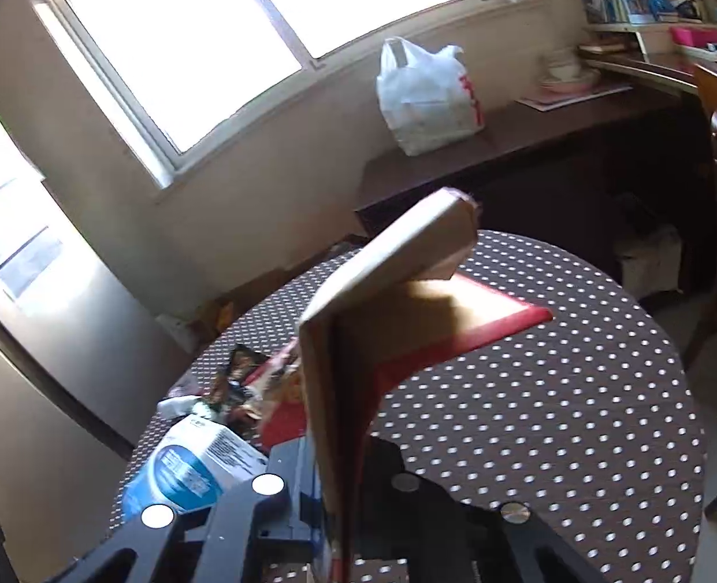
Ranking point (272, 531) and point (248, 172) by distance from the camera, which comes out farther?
point (248, 172)

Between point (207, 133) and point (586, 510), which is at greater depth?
point (207, 133)

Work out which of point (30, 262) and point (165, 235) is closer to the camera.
point (30, 262)

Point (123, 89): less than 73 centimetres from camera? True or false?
false

